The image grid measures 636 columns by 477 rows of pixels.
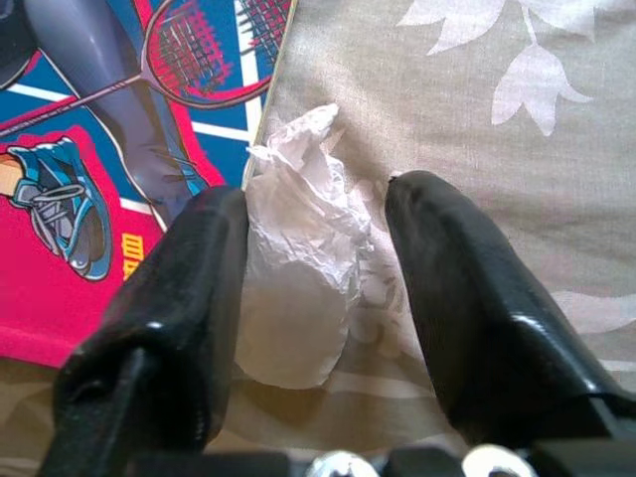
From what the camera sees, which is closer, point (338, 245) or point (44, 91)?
point (338, 245)

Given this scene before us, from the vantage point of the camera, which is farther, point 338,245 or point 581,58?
point 581,58

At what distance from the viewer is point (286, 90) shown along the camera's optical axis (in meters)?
0.12

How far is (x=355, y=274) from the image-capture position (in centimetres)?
10.0

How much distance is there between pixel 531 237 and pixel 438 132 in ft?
0.13

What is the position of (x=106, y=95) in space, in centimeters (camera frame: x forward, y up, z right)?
(11.9, 4.3, -6.4)

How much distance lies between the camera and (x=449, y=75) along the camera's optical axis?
0.402ft

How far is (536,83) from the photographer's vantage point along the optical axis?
12.3 cm

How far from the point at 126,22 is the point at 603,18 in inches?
6.09

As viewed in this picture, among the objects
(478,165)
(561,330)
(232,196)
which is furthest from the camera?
(478,165)

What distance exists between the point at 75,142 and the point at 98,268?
0.128ft

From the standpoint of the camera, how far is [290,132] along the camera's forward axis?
0.11 m

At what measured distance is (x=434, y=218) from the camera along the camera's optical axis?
0.269 ft

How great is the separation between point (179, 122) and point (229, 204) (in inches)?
1.77

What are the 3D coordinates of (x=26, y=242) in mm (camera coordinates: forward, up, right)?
(112, -2, -83)

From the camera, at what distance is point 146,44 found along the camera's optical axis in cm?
12.2

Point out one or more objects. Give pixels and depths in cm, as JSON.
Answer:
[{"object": "crumpled white tissue", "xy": [299, 288], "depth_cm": 9.6}]

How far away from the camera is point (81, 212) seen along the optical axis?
0.11 meters
